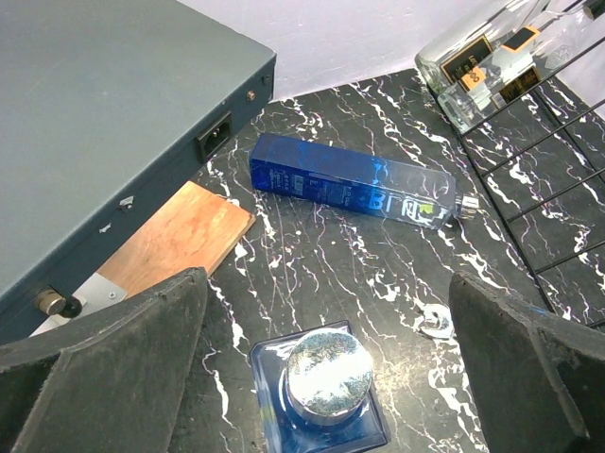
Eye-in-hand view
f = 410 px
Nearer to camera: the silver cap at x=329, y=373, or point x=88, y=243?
the silver cap at x=329, y=373
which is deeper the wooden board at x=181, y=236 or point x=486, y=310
the wooden board at x=181, y=236
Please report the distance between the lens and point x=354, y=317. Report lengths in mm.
490 mm
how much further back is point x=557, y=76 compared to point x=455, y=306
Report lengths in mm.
617 mm
